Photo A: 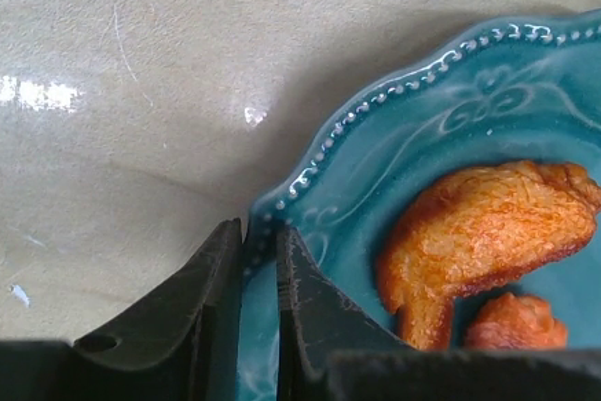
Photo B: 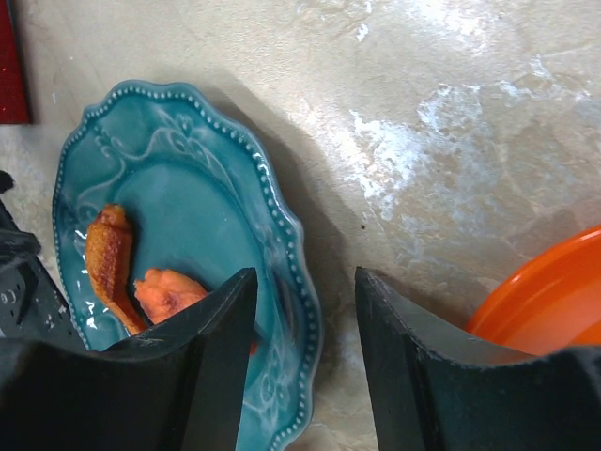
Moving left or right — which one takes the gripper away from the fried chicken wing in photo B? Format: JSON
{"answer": "right"}
